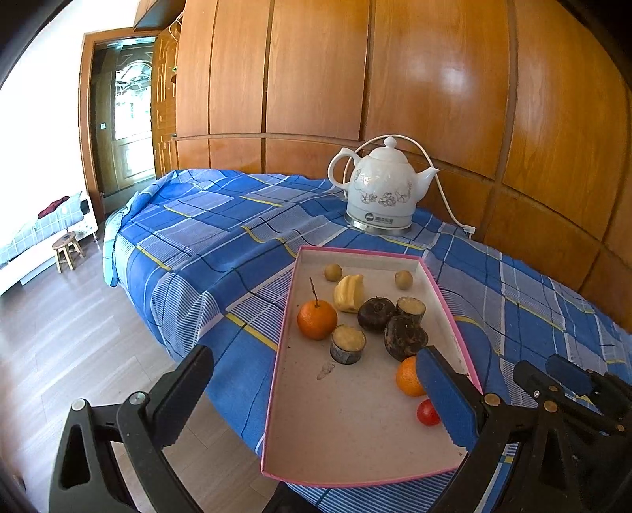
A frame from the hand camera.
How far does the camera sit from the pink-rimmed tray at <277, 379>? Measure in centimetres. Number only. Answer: 18.6
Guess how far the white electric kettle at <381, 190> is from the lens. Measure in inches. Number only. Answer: 16.8
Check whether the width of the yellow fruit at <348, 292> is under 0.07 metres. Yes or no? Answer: Yes.
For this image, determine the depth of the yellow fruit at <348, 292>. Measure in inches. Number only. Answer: 11.0
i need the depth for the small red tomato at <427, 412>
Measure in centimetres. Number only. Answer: 16.1
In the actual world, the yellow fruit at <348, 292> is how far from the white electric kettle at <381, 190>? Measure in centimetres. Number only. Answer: 25.0
